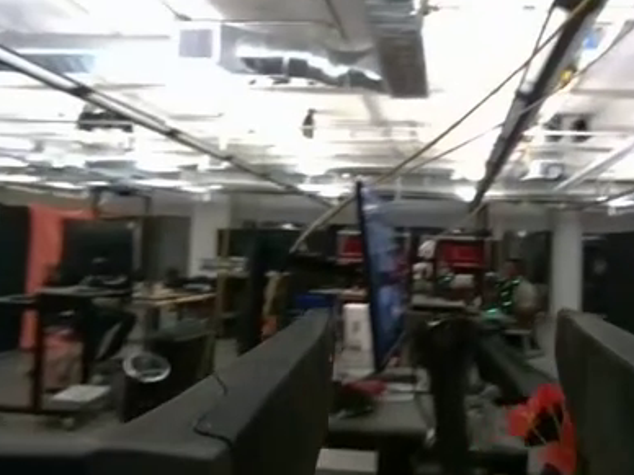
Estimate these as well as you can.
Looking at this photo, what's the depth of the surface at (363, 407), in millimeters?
Roughly 1172 millimeters from the viewpoint.
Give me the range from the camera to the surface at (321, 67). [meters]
Estimated at 3.627 meters.
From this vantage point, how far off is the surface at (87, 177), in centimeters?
I'd say 530.0 centimeters.
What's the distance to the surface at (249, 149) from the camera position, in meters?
Around 5.236 meters.
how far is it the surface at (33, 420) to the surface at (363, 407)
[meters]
~3.250 meters
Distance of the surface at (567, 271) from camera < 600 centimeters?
yes
